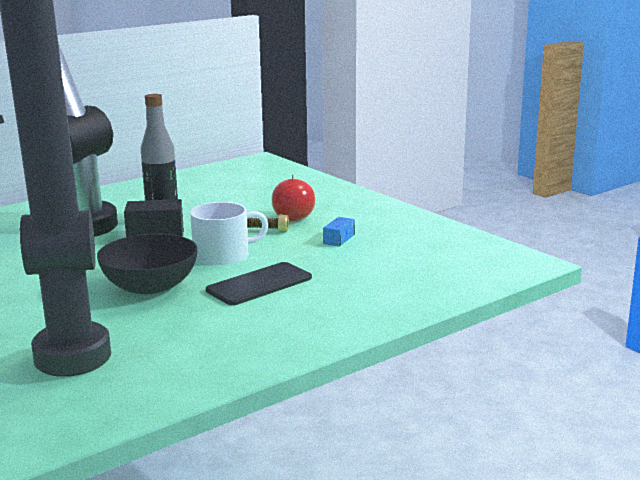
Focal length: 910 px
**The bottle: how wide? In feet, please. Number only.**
0.2

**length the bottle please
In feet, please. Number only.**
0.6

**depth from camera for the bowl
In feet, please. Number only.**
4.7

